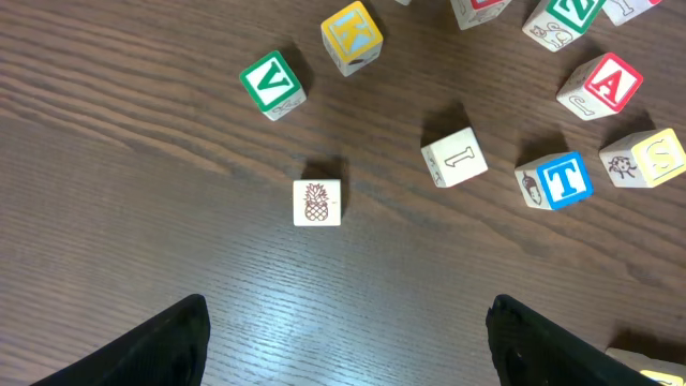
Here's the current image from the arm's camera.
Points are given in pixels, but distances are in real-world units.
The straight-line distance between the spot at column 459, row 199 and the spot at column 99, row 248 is 26.8 cm.
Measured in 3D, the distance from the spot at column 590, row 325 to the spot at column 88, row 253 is 37.6 cm.
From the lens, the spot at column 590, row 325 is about 25.6 cm away.
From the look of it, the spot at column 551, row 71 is 24.9 cm from the camera.
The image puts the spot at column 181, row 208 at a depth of 25.4 cm.
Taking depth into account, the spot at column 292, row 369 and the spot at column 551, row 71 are 28.9 cm apart.
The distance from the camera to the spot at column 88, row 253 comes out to 25.6 cm.
